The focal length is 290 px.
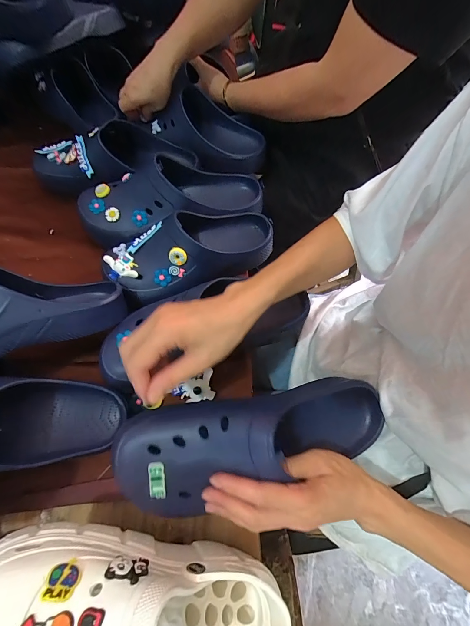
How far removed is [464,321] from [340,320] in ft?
0.901

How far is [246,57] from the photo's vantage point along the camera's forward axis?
114.9cm

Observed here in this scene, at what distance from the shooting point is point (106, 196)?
0.485m

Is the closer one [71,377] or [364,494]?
[364,494]

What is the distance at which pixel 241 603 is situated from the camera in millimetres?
270

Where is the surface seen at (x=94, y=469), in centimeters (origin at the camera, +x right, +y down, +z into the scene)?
(-18.5, 20.6, 38.9)

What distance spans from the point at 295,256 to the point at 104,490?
0.359m

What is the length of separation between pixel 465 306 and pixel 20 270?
0.627 m

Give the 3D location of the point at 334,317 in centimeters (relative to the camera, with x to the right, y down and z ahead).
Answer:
(16.8, 0.8, 49.9)

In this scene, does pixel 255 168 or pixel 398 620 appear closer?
pixel 255 168

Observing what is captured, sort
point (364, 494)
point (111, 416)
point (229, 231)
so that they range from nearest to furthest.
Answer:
1. point (364, 494)
2. point (111, 416)
3. point (229, 231)

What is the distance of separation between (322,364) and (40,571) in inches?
14.76

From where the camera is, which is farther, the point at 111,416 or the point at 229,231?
the point at 229,231

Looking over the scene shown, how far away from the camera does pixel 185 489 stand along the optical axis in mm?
275

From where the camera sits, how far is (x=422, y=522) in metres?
0.265

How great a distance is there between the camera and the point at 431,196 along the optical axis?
0.892ft

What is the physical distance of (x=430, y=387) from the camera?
27.2 centimetres

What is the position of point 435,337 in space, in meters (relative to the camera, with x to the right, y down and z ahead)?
(0.177, 0.021, 0.261)

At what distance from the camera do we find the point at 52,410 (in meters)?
0.353

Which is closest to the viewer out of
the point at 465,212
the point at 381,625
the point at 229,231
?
the point at 465,212

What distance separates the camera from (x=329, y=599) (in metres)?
0.804

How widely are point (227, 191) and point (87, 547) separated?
0.496 m

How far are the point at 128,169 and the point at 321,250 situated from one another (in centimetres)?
36.2
